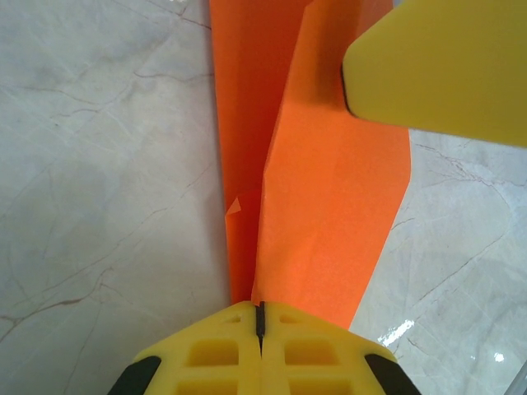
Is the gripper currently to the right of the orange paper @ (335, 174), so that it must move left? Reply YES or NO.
NO.
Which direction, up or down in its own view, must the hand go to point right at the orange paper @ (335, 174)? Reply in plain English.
In this camera frame, the fingers aim at the orange paper @ (335, 174) once they move up.
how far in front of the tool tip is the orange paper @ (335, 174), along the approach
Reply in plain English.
The remaining forward travel before the fingers are even with the orange paper @ (335, 174) is 3.8 cm.
